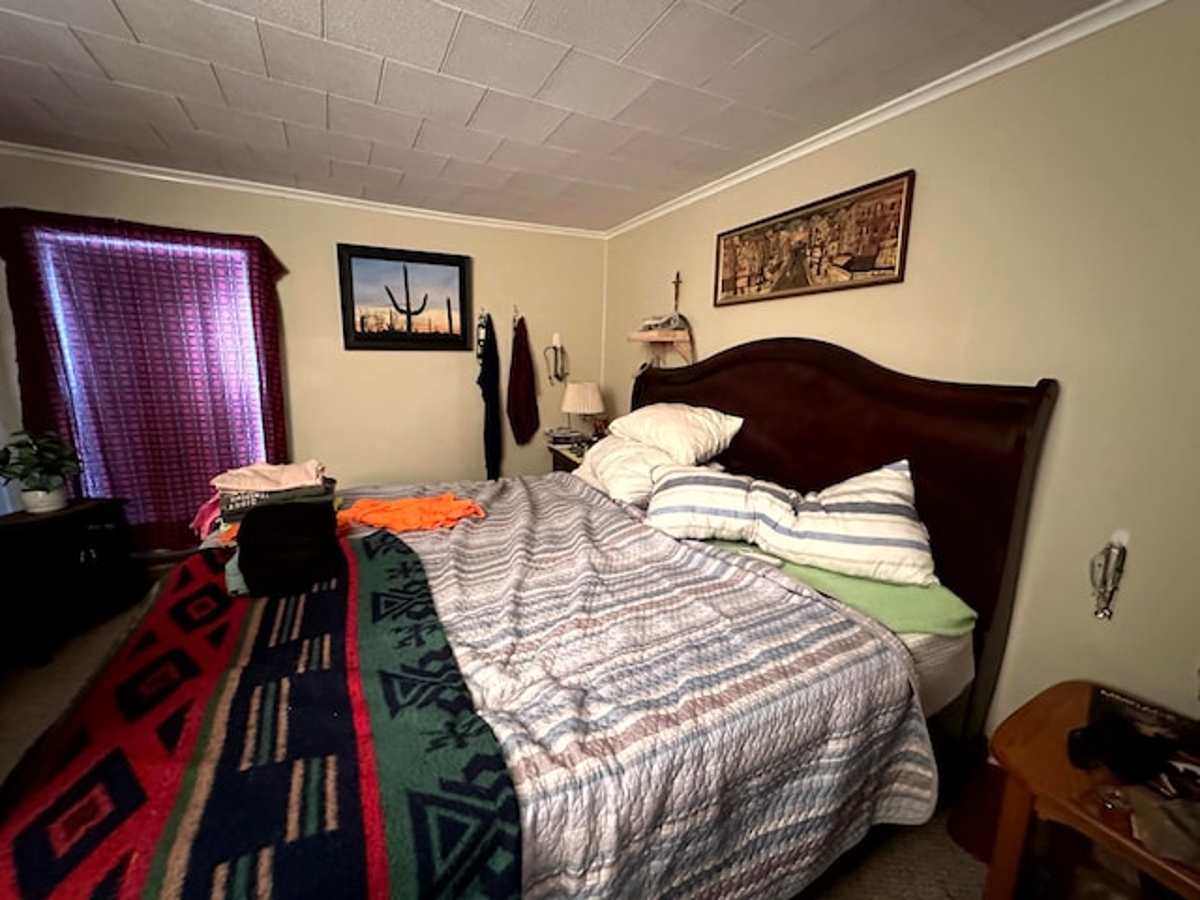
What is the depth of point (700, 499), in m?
1.72
